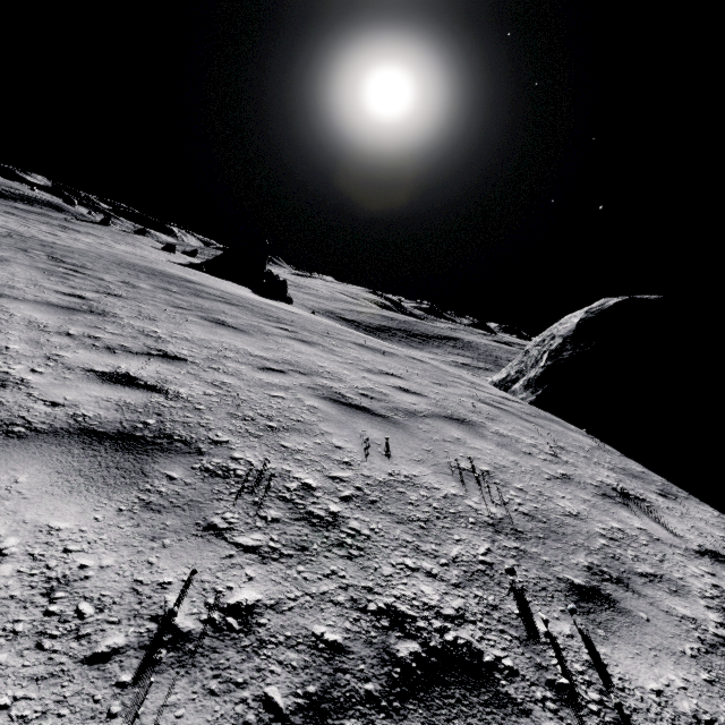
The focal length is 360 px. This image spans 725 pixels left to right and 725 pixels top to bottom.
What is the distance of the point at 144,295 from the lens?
829 centimetres

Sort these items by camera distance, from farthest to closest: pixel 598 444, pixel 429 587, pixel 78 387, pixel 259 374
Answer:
pixel 598 444, pixel 259 374, pixel 78 387, pixel 429 587

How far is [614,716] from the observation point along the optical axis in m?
1.50

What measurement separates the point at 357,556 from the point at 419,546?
457mm

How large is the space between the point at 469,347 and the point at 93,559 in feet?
235

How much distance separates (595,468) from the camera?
5.29 metres

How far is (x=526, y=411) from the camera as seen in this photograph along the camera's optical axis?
26.4 feet

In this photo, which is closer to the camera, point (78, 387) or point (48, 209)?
point (78, 387)

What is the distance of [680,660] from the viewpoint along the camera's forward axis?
1.95m

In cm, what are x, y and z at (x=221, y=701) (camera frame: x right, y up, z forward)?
(-44, -106, 114)

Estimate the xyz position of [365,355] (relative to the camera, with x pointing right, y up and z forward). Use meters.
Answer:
(0.07, 0.18, 8.87)

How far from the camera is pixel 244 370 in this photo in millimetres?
4645

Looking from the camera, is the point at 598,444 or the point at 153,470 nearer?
the point at 153,470

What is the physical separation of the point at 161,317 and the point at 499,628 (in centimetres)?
654

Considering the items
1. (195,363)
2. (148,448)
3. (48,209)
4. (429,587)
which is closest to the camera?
(429,587)

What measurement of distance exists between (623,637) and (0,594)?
288 cm

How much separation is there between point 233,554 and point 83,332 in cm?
397

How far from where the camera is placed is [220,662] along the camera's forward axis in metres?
1.25

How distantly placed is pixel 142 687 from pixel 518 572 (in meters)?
2.05

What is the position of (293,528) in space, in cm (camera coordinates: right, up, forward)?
(-39, -94, 205)

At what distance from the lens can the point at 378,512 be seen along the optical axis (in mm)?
2453

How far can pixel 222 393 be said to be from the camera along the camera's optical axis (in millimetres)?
3660

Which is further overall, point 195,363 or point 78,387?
point 195,363
